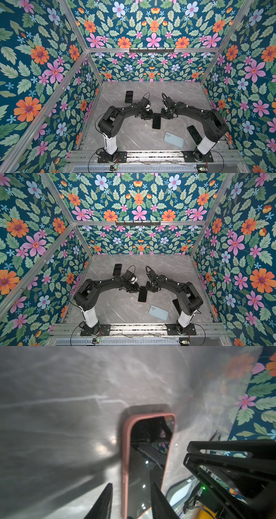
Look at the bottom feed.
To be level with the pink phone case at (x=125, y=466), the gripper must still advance 1.6 centimetres.
